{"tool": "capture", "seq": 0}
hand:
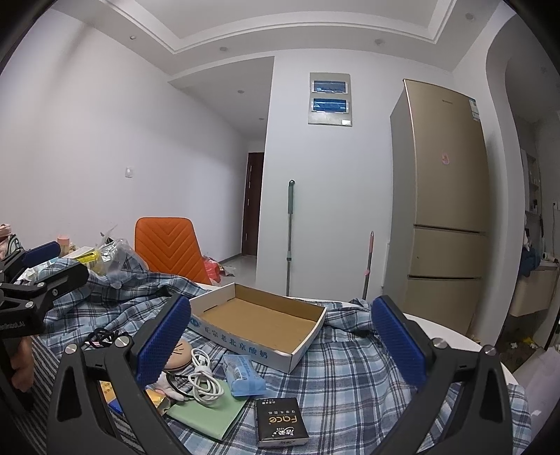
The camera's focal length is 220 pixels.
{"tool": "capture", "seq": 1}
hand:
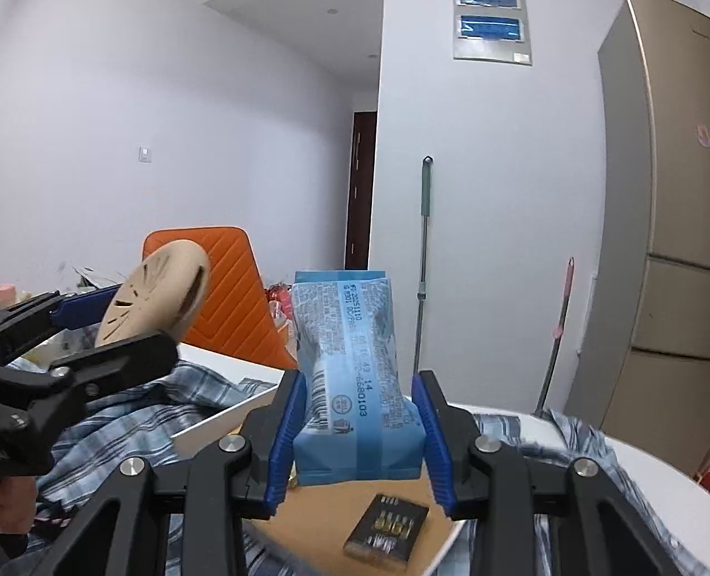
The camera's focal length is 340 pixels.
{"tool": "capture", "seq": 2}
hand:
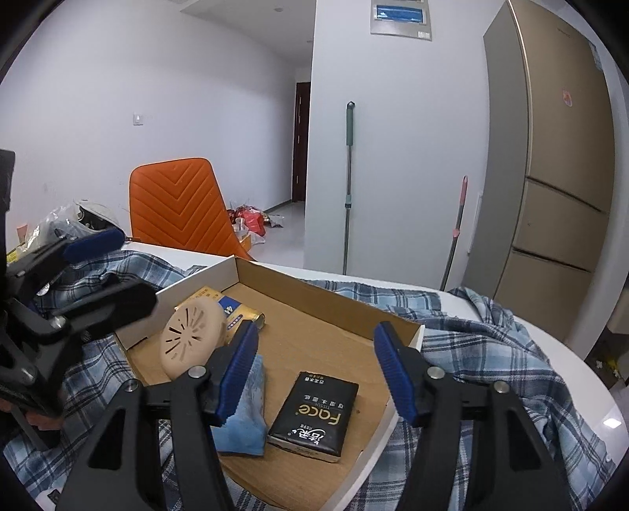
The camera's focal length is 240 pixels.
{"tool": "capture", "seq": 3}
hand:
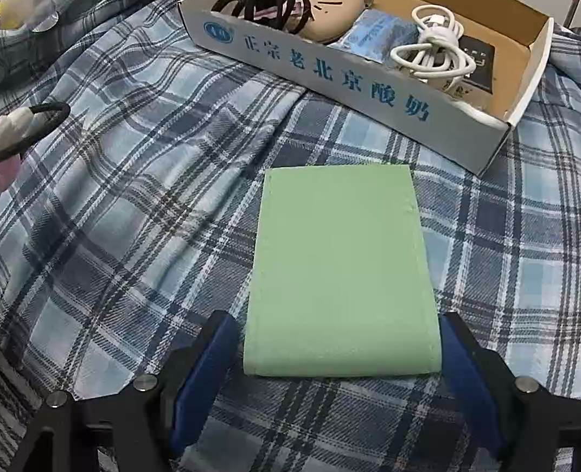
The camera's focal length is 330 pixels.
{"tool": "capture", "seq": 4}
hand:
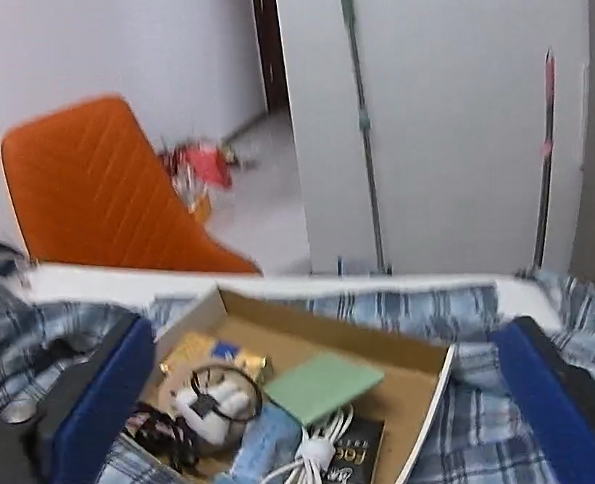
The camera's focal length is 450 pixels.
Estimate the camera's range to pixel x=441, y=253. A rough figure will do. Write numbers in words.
one hundred fifty-one centimetres
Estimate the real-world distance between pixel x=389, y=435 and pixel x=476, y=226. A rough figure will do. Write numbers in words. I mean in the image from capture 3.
ten centimetres
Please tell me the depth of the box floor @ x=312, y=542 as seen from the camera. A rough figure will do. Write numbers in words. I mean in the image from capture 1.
twenty-one centimetres
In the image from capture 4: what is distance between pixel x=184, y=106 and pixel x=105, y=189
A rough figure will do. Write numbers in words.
two hundred twenty-four centimetres
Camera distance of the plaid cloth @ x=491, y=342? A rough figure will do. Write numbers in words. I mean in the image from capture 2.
seventeen centimetres
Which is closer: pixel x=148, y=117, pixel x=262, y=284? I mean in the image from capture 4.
pixel x=262, y=284
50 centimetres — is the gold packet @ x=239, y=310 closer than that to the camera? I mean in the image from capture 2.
yes
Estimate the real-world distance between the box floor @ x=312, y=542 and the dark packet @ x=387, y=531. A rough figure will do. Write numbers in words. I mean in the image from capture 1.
six centimetres
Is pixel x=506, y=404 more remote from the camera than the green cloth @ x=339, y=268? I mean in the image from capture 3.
no
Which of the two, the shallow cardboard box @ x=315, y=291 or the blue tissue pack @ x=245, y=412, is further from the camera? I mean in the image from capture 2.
the shallow cardboard box
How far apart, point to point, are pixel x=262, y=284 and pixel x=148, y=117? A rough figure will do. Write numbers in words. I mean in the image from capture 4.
two hundred forty-four centimetres
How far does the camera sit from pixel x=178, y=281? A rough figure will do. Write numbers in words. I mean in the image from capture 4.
fifty-five centimetres
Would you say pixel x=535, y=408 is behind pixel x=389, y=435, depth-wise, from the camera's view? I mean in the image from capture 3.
no
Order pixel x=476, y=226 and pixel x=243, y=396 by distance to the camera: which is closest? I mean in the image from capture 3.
pixel x=243, y=396
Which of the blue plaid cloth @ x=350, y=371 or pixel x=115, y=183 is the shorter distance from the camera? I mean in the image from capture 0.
the blue plaid cloth @ x=350, y=371
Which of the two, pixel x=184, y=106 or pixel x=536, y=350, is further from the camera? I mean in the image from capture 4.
pixel x=184, y=106
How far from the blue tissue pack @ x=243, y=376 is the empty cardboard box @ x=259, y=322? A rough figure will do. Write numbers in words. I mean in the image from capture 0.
twenty centimetres
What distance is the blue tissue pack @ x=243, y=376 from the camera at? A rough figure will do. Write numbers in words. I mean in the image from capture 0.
twenty-one centimetres
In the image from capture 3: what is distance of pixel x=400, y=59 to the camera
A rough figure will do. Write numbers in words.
fourteen centimetres
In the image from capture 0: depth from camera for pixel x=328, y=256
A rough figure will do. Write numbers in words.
one hundred forty-nine centimetres
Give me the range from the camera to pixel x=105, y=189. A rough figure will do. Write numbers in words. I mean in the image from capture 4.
ninety-six centimetres
